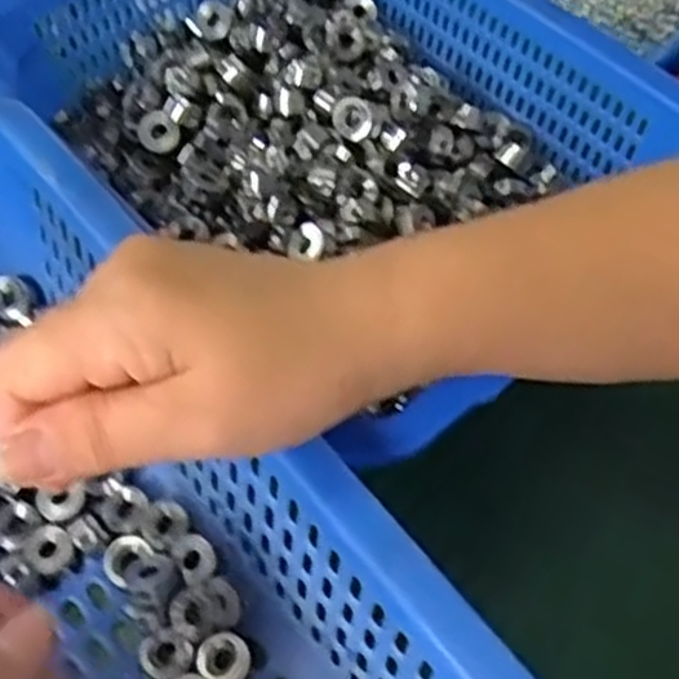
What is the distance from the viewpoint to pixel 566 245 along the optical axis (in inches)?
11.98

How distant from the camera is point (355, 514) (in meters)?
0.298

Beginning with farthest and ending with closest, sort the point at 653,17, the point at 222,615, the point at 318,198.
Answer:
the point at 653,17, the point at 318,198, the point at 222,615

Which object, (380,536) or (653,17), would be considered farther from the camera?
(653,17)

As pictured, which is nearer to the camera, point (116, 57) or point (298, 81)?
point (298, 81)

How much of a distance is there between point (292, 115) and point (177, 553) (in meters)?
0.208

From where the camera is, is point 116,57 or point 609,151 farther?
point 116,57

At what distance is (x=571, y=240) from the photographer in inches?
12.03

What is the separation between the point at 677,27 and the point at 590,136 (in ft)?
4.031

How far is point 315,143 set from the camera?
0.438 meters

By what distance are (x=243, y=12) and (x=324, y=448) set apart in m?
0.278

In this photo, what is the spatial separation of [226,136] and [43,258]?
0.103 meters

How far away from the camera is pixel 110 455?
263 mm

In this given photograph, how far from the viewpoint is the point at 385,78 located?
463mm

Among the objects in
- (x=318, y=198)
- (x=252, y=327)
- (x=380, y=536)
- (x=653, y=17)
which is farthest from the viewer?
(x=653, y=17)

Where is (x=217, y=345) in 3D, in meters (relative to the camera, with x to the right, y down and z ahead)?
(-0.033, 0.001, 0.259)

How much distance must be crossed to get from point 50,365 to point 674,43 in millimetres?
1512

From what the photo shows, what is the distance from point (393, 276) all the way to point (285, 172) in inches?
6.29

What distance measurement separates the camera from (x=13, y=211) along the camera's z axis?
0.420 m

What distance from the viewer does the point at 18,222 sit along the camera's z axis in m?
0.425

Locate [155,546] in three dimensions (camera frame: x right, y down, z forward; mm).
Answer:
(-76, 85, 399)

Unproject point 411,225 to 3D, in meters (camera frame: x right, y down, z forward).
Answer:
(0.032, -0.050, 0.412)

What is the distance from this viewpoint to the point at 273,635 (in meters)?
0.382
